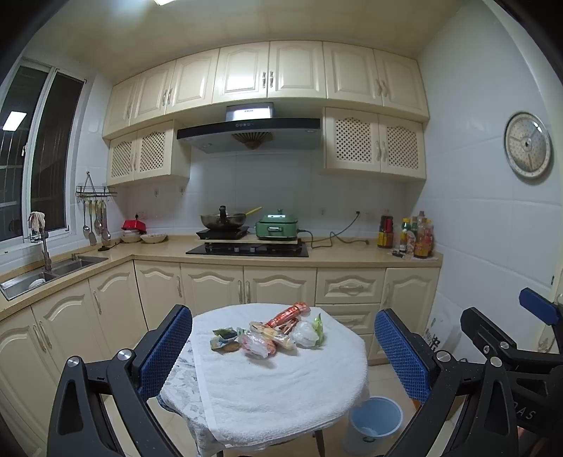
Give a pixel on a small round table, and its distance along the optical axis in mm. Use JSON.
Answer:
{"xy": [282, 394], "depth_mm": 397}

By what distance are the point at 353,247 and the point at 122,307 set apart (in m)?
1.658

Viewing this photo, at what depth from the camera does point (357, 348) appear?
553 mm

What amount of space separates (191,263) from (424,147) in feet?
5.816

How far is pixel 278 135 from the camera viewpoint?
1290mm

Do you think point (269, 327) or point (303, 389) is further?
point (269, 327)

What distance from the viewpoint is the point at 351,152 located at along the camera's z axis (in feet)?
4.304

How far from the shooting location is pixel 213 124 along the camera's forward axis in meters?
1.156

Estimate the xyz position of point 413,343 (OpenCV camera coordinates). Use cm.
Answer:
(5.9, 4.3, 8.1)

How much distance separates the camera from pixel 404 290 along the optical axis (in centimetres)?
120.1

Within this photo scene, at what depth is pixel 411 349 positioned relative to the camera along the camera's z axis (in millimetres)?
78

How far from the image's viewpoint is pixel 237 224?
4.620 ft

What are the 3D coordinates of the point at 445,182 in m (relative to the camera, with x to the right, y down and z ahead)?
(1.014, -0.408, 1.075)

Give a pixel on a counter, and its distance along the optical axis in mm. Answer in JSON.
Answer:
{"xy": [334, 257], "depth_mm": 1281}

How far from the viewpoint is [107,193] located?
1.438 metres

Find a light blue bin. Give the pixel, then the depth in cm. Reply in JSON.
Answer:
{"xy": [375, 424], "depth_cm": 79.9}

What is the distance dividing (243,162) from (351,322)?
1420 millimetres

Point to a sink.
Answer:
(39,274)

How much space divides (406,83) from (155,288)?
2268mm

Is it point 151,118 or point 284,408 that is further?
point 151,118

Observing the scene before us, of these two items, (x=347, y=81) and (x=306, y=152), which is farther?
(x=306, y=152)
